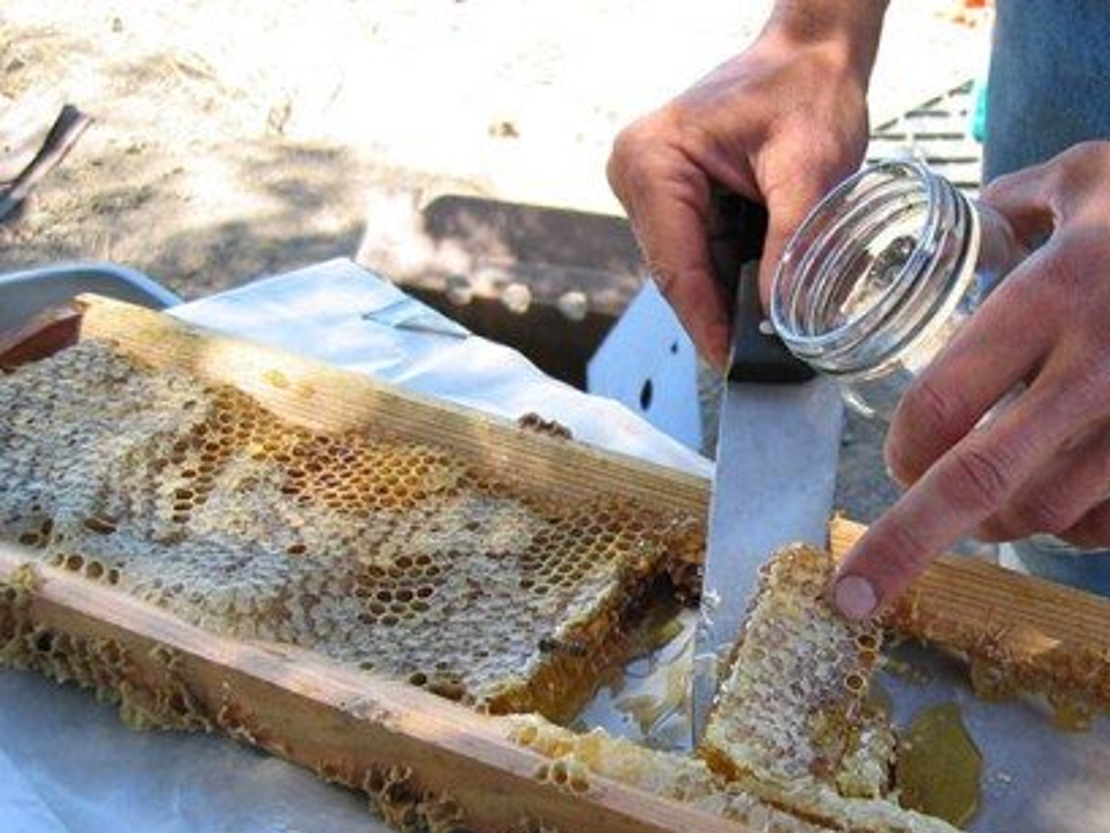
- the glass jar at (x=886, y=278) est. width: 7.4cm
- estimated width of the metal knife: 4.2cm
- the glass jar at (x=886, y=278) camera distance: 76.0cm
- the metal knife camera range: 83.7cm
